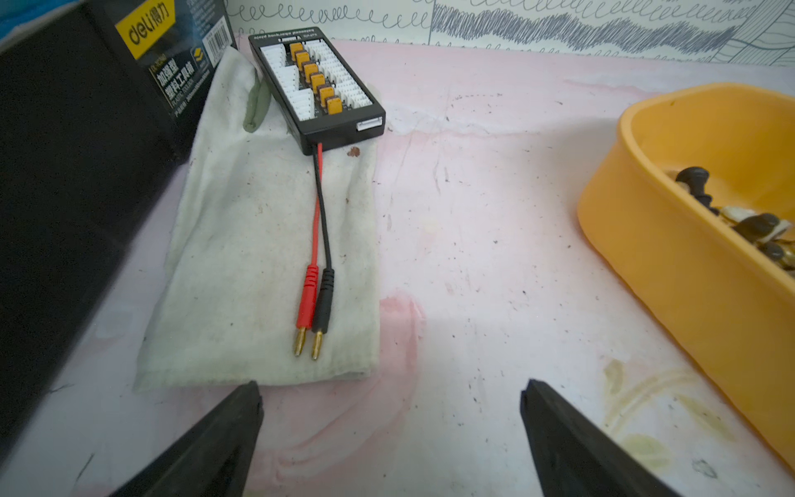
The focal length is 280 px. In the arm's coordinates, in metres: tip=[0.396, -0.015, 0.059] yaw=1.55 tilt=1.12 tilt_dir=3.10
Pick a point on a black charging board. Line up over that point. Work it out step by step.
Black charging board: pixel (317, 86)
Where the gripper would land: (388, 418)
Offset right in the picture ≈ -0.058 m
Offset up in the picture ≈ 0.206 m
Picture right, in the arm's axes = (cos(yaw), sin(yaw)) = (cos(1.55), sin(1.55)) = (0.021, 1.000)
Picture up, in the arm's axes = (-sin(yaw), cos(yaw)) = (-1.000, 0.021)
Move = offset right × picture right + offset up × picture up = -0.058 × (0.021, 1.000) + 0.206 × (-1.000, 0.021) = (-0.207, -0.054) m
Target = tip + move = (0.396, -0.015) + (-0.207, -0.054) = (0.189, -0.069) m
Length of the move = √((-0.207)² + (-0.054)²) = 0.214 m
Lined up already (within 0.02 m)? 0.214 ≥ 0.02, so no
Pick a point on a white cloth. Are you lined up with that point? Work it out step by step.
White cloth: pixel (240, 240)
Where the gripper would land: (388, 418)
Offset right in the picture ≈ -0.080 m
Offset up in the picture ≈ 0.073 m
Picture right, in the arm's axes = (cos(yaw), sin(yaw)) = (cos(1.55), sin(1.55)) = (0.021, 1.000)
Picture up, in the arm's axes = (-sin(yaw), cos(yaw)) = (-1.000, 0.021)
Move = offset right × picture right + offset up × picture up = -0.080 × (0.021, 1.000) + 0.073 × (-1.000, 0.021) = (-0.075, -0.078) m
Target = tip + move = (0.396, -0.015) + (-0.075, -0.078) = (0.321, -0.093) m
Length of the move = √((-0.075)² + (-0.078)²) = 0.108 m
Lined up (within 0.02 m)? 0.108 ≥ 0.02, so no
